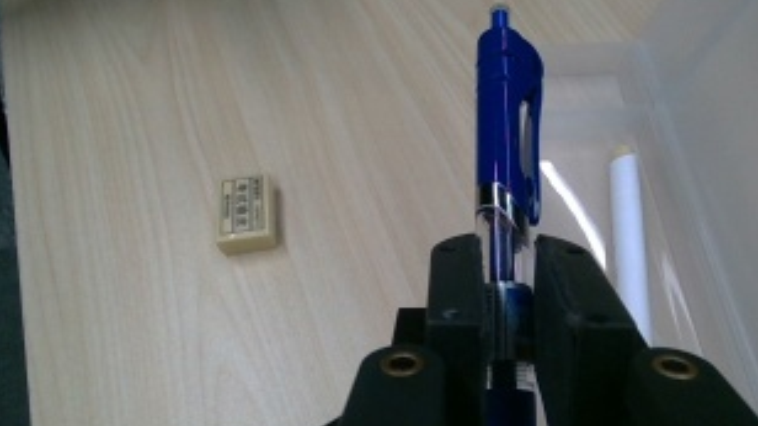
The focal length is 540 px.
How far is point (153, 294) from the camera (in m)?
0.22
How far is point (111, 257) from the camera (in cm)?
22.7
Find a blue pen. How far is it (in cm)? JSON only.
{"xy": [508, 57], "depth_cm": 10.7}
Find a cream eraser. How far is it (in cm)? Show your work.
Pixel: (247, 195)
Edge pixels: (220, 217), (274, 212)
Apparent span = √((274 − 220)² + (217 − 212)²) = 54 px
True span ≈ 2.2 cm
Depth = focal length × true span ÷ apparent span = 540 × 2.2 ÷ 54 = 22.0 cm
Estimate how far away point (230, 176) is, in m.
0.25
